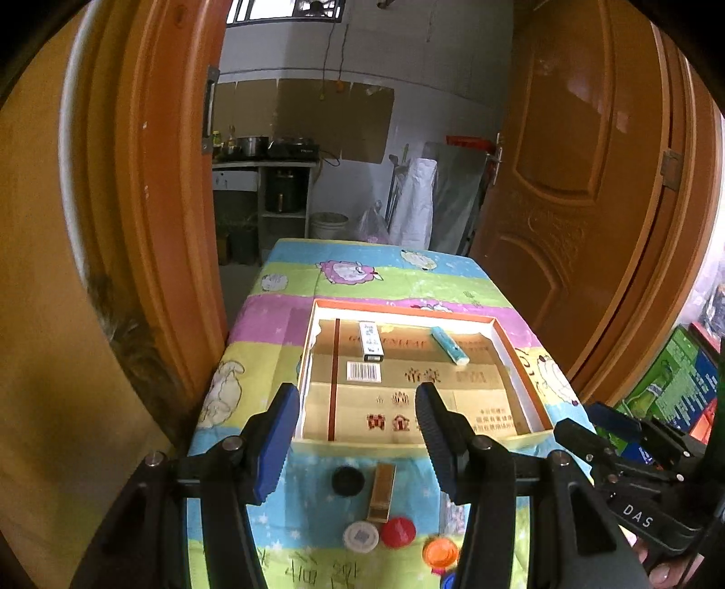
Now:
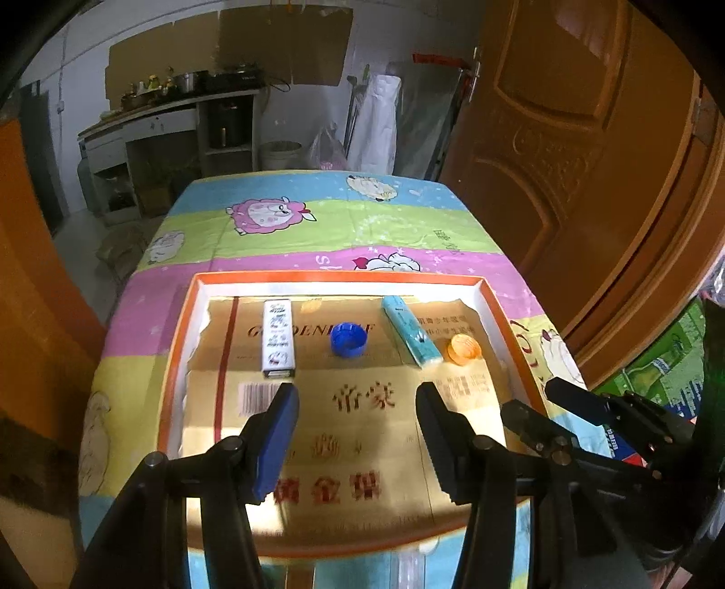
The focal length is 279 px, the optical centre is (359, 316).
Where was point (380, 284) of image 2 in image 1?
[430, 319]
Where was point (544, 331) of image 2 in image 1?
[540, 356]
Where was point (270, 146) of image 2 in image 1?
[320, 216]
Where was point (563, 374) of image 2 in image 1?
[554, 382]
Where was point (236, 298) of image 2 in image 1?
[337, 319]
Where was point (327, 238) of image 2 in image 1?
[392, 292]
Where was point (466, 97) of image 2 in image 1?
[491, 180]
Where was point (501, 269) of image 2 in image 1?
[510, 317]
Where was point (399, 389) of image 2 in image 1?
[443, 374]
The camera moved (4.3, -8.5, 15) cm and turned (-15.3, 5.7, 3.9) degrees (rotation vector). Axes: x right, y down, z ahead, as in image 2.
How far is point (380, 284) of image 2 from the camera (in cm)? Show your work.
Match in image 1: (430, 319)
Lens distortion: small
With the camera's turn undone = (430, 319) rotated by (15.3, -5.7, -3.9) degrees = (400, 240)
Shift in y = 240 - 284 = -44 px
Pixels from centre = 240 - 316 = -76 px
Depth = (focal length · move down - pixels from centre · move ahead) / shift = (279 · (-8.5) - (-76) · 15) / (-44) = (-2371.5 - (-1140)) / (-44) = -1231.5 / (-44) = 28.0 cm
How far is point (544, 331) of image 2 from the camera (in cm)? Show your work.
Match in image 1: (540, 356)
Lens distortion: too large to triangulate
Depth ≈ 30.3 cm
